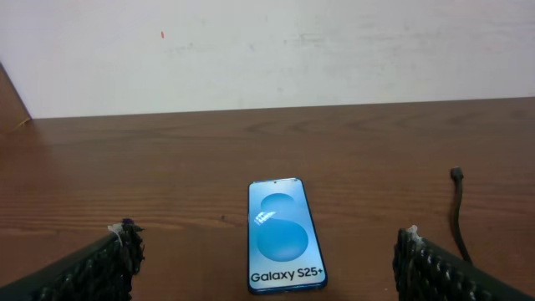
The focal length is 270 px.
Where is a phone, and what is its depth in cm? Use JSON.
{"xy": [285, 264], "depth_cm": 26.4}
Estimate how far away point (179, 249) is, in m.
0.296
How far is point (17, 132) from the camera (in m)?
0.568
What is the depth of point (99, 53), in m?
0.551
